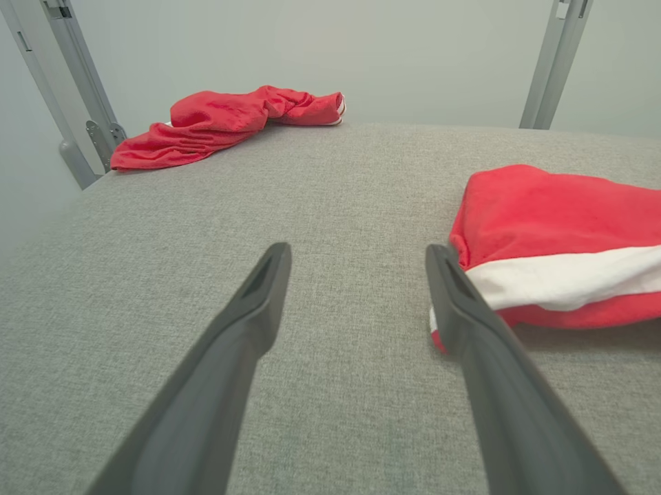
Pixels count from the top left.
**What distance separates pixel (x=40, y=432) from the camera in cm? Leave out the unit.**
17.3

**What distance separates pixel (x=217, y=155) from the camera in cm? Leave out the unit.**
38.1

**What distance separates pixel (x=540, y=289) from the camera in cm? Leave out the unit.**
14.8

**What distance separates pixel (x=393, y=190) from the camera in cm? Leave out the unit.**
29.4

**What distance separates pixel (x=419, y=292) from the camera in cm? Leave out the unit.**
21.1

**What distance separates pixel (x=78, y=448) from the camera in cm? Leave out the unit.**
16.8

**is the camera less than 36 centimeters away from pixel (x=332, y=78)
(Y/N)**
N

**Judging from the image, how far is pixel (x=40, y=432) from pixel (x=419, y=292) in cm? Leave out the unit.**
21.8

